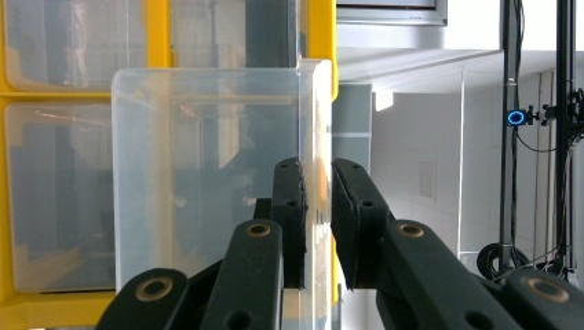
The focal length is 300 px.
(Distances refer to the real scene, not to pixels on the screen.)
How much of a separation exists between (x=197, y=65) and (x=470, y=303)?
17.9 cm

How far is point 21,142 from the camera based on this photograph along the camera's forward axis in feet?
0.573

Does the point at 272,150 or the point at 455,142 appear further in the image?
the point at 455,142

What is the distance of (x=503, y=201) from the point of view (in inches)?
57.62

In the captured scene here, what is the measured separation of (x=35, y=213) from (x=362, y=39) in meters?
1.463

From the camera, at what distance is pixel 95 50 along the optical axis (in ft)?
0.578

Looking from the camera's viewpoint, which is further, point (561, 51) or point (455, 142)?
point (455, 142)

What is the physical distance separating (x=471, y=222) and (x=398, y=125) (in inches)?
34.21

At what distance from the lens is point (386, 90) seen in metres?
2.111

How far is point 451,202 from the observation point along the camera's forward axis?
6.395 ft

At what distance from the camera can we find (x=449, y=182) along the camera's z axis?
196.3 cm

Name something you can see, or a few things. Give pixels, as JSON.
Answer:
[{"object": "clear plastic drawer", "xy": [207, 171]}]

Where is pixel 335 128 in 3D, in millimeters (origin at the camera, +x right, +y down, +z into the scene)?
(301, -248, 2045)

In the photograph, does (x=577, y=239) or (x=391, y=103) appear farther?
(x=391, y=103)

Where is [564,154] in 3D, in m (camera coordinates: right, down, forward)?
(1.063, -0.040, 1.158)

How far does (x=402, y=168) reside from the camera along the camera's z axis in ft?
7.514

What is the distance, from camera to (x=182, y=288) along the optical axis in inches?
2.28

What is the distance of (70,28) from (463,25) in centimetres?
168.0
